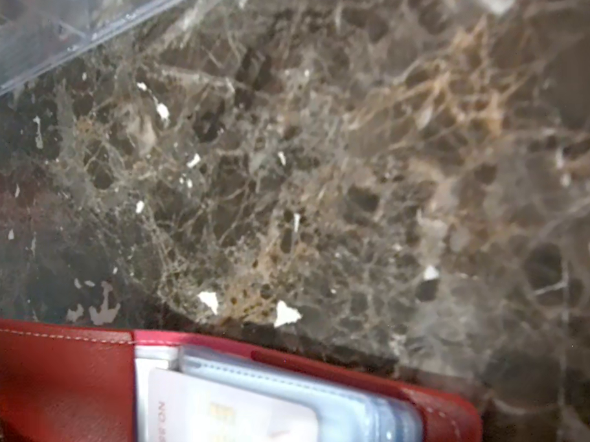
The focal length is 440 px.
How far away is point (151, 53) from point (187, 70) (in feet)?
0.060

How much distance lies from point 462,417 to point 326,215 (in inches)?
1.94

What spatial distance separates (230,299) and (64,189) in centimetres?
9.5

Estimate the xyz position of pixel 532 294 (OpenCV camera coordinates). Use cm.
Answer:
(4.2, 1.2, 7.5)

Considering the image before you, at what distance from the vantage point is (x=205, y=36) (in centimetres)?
12.7

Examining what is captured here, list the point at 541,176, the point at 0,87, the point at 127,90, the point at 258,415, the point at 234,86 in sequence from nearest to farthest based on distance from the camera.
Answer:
the point at 541,176
the point at 258,415
the point at 234,86
the point at 127,90
the point at 0,87

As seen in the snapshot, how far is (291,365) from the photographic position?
0.334 feet

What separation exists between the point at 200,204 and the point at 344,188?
0.155ft

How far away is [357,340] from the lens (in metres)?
0.095

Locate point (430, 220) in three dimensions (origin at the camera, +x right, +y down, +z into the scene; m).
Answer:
(0.027, 0.000, 0.087)

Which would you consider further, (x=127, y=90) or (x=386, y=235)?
(x=127, y=90)

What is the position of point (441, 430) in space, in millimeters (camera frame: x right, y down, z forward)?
(28, 38, 78)

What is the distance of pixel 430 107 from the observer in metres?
0.088

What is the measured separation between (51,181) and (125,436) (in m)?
0.102

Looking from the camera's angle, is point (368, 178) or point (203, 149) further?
point (203, 149)

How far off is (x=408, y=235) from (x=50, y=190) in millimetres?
153

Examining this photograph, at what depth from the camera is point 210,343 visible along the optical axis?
0.382ft

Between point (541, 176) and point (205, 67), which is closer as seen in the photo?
point (541, 176)

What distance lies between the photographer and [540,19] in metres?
0.077

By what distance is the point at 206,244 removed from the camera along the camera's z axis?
0.125 meters

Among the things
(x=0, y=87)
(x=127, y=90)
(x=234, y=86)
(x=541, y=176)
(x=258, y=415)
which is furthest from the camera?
(x=0, y=87)

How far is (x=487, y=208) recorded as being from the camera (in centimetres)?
8.0

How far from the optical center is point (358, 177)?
0.317ft
